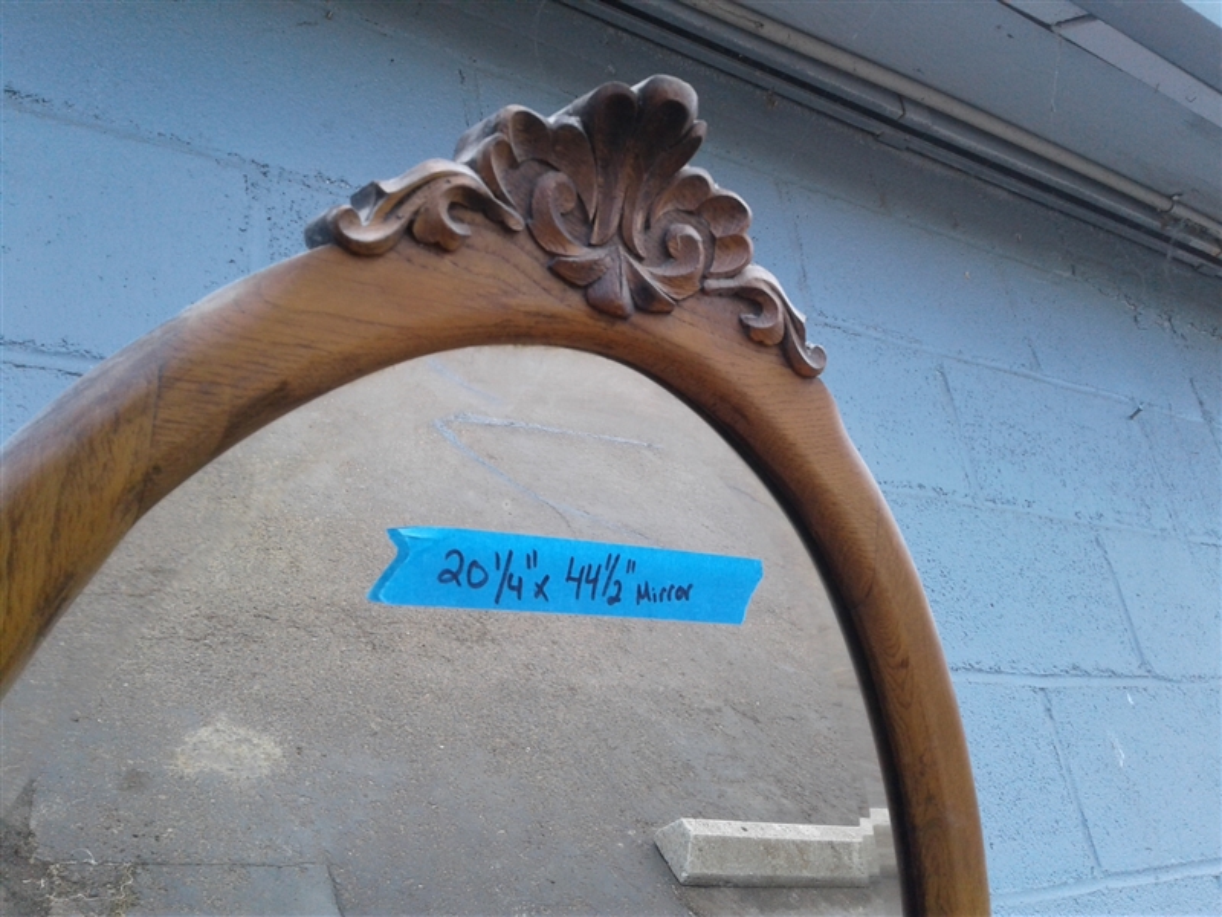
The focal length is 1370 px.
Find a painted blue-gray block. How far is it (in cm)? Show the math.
Location: (1016, 590)
Edge pixels: (888, 499), (1138, 664)
Apparent size = √((1138 - 888)² + (664 - 499)²) = 300 px
True size ≈ 30.4 cm
Depth = focal length × true size / apparent size = 1370 × 30.4 / 300 = 138.8 cm
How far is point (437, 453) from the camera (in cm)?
75.3
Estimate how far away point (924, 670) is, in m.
0.864
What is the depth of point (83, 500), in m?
0.642
